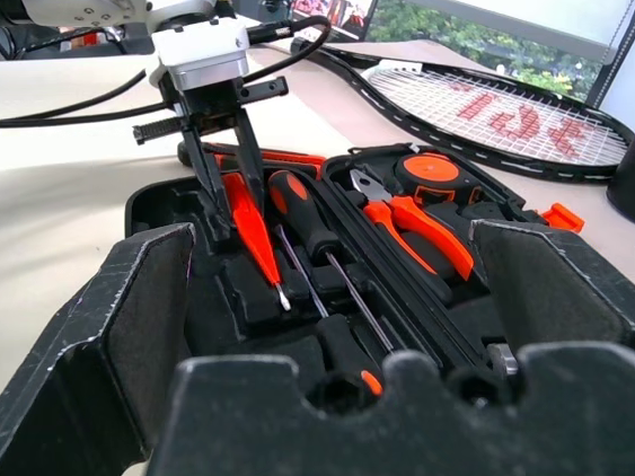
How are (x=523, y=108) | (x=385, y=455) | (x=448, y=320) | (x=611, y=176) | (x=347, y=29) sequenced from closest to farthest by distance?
(x=385, y=455)
(x=448, y=320)
(x=611, y=176)
(x=523, y=108)
(x=347, y=29)

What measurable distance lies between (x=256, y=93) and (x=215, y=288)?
13.1 cm

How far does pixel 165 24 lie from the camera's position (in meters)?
0.262

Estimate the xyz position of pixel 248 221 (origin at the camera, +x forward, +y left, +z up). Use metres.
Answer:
(0.285, 0.044, 0.011)

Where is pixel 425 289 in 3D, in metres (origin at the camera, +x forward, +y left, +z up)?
(0.263, -0.063, -0.030)

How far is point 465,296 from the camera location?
0.875 ft

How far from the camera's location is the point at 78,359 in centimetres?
5.6

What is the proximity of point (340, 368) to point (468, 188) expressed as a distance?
18.8 cm

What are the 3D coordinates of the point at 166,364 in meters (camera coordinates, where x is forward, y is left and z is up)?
(0.076, 0.026, -0.022)

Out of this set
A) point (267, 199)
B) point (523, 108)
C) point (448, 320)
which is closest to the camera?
point (448, 320)

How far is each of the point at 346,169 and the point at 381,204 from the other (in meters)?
0.053

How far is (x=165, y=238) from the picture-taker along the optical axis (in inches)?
3.35

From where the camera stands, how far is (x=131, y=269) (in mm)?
68

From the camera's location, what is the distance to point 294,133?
475 millimetres

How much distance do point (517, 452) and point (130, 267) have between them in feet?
0.185

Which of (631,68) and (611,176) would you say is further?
(631,68)

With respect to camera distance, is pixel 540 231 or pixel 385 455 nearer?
pixel 385 455

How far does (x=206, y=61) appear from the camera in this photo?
0.236 meters

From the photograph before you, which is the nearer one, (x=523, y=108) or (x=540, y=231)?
(x=540, y=231)

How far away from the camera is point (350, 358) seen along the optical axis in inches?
8.89

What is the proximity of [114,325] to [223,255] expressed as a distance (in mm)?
227

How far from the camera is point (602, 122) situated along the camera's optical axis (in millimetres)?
560

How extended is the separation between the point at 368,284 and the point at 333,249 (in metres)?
0.033
